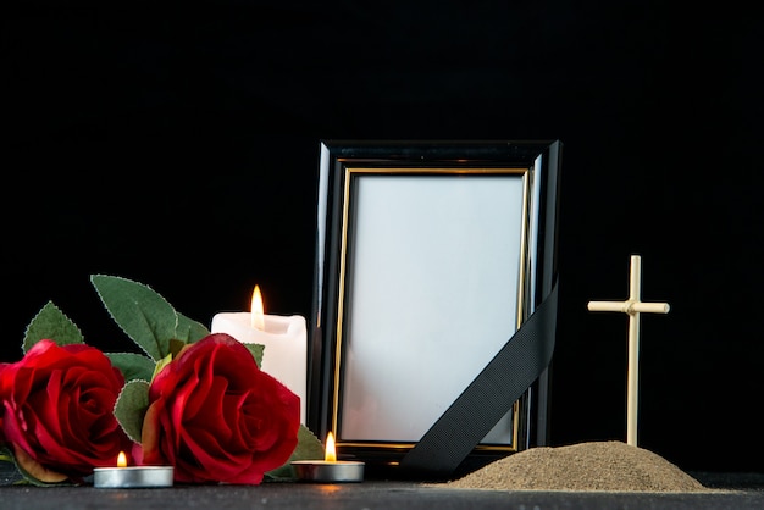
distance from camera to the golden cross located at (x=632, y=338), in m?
Somewhere near 1.127 m.
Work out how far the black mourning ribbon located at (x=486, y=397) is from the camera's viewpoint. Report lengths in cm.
That's 106.8 cm.
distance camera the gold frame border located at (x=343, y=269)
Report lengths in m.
Depth: 1.146 m.
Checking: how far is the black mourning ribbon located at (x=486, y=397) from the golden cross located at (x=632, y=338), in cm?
Roughly 10.5 cm in a straight line.
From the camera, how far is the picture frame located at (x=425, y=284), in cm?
That's 112.9 cm.
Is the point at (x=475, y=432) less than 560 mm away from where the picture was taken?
Nope
